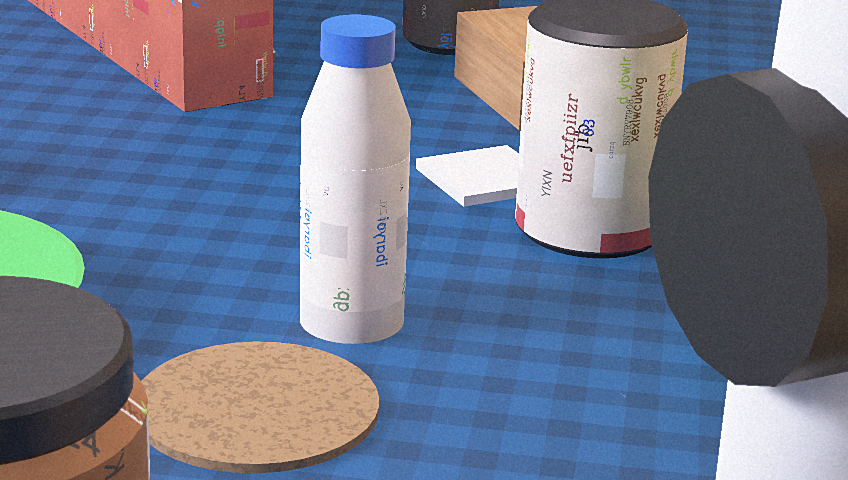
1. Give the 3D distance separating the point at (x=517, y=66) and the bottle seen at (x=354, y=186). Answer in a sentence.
The estimated distance from the bottle seen at (x=354, y=186) to the point at (x=517, y=66) is 283 millimeters.
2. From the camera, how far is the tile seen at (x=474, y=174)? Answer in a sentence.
In this image, the depth of the tile seen at (x=474, y=174) is roughly 896 millimeters.
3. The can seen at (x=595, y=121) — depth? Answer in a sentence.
The can seen at (x=595, y=121) sits 788 millimeters from the camera.
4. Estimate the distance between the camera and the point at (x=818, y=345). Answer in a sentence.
In this image, the depth of the point at (x=818, y=345) is roughly 398 millimeters.
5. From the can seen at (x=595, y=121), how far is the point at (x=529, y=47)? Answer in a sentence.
As the crow flies, the can seen at (x=595, y=121) to the point at (x=529, y=47) is 48 millimeters.
